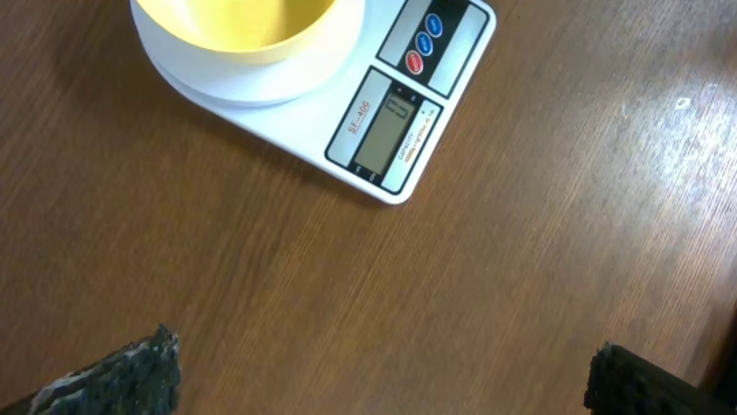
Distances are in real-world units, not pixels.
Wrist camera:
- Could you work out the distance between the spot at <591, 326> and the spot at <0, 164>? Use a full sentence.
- Measured point to point, the spot at <591, 326> and the spot at <0, 164> are 41.5 cm apart.
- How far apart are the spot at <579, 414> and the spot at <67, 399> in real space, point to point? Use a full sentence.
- As the crow flies, the spot at <579, 414> to the spot at <67, 399> is 32.1 cm.
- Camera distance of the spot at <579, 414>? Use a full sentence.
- From the lens, the spot at <579, 414> is about 29.8 cm away.
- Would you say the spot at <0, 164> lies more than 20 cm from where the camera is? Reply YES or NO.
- YES
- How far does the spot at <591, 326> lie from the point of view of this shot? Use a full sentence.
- From the lens, the spot at <591, 326> is about 30.2 cm away.
